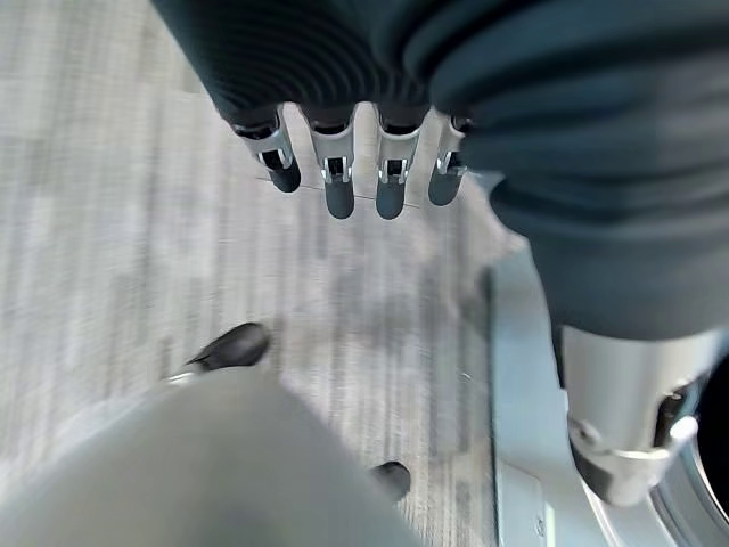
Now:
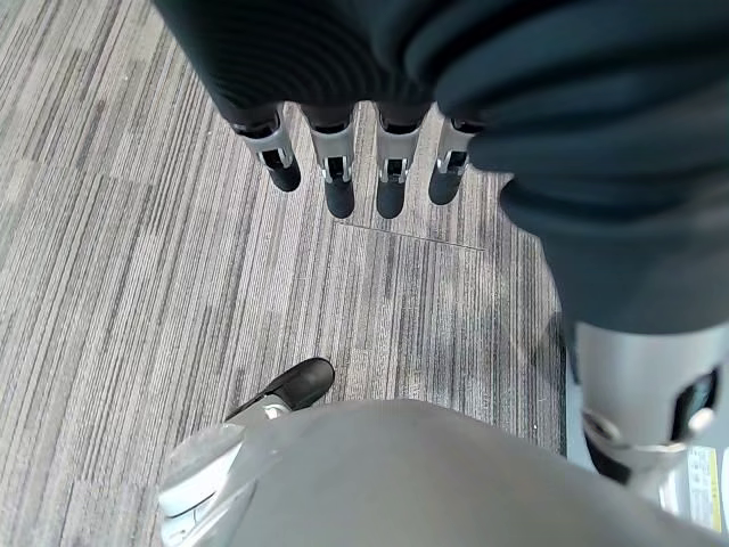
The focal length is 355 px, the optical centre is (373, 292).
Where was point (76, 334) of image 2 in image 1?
out of view
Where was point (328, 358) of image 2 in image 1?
[262, 322]
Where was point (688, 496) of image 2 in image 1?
hidden
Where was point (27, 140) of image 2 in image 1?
out of view
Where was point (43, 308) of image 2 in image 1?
out of view
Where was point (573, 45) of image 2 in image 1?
on the gripper
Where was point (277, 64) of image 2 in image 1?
on the gripper
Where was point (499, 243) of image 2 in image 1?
hidden
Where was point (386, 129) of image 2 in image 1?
on the gripper
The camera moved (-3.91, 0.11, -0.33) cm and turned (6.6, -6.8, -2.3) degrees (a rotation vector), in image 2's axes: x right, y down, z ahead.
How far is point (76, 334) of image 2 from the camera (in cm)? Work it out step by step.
In image 1: out of view, so can't triangulate
Depth by eye ≈ 48.7 cm
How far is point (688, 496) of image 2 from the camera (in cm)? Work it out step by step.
In image 1: hidden, so can't triangulate
Depth by eye ≈ 40.6 cm
